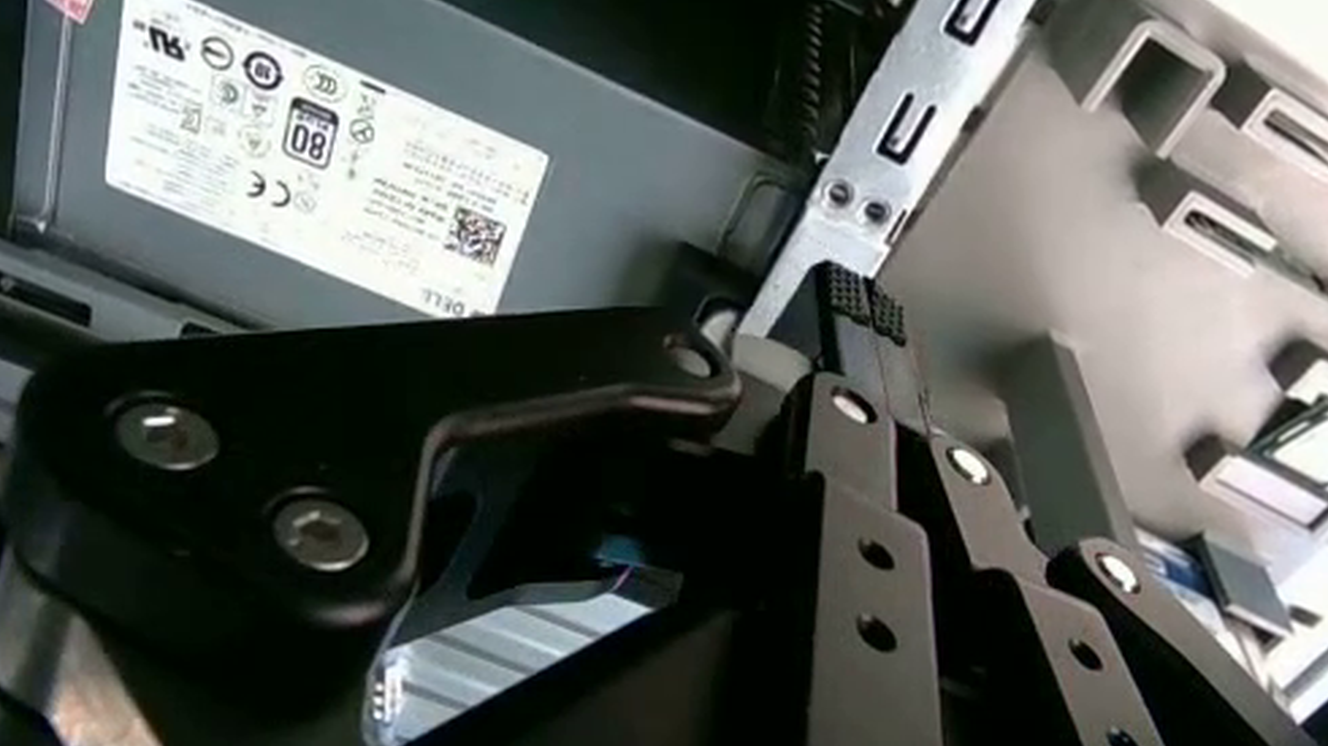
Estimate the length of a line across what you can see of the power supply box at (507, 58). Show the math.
Physical size: about 14.5 cm
Edge pixels: (25, 58), (773, 58)
Size in the image = 773 - 25 = 748 px
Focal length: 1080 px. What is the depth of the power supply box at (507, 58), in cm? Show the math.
Distance from the camera = focal length * physical size / size in the image = 1080 * 14.5 / 748 = 20.9 cm
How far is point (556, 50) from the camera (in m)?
0.190
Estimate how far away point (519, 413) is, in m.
0.095
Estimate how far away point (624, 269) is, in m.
0.210
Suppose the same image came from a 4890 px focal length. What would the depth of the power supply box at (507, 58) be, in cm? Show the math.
Distance from the camera = focal length * physical size / size in the image = 4890 * 14.5 / 748 = 94.8 cm
